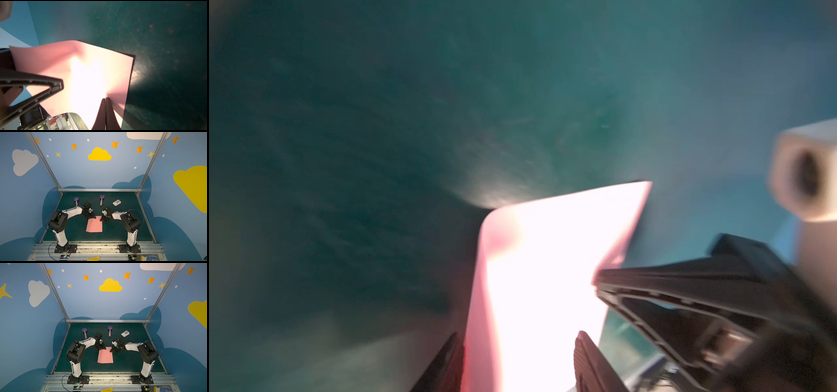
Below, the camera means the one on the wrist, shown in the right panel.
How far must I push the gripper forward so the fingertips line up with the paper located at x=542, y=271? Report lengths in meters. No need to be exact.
0.03m
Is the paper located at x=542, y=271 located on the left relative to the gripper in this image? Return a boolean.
False
